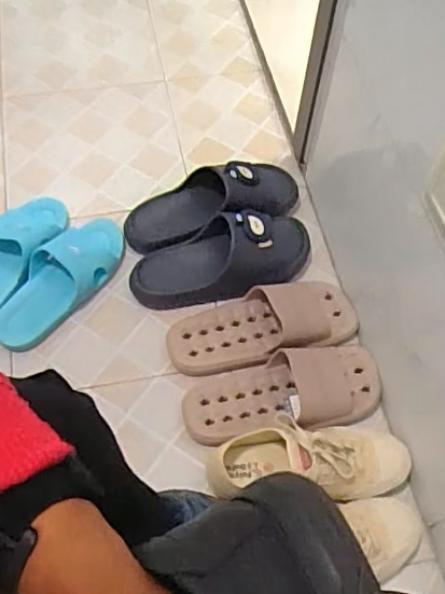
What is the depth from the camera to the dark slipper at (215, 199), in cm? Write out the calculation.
Edges: (123, 228), (295, 179)
Actual size across the line of sight ~ 27.6 cm
Apparent size = sqrt((295 - 123)**2 + (228 - 179)**2) = 179 px
Focal length ~ 610 px
Depth = focal length * actual size / apparent size = 610 * 27.6 / 179 = 94.1 cm
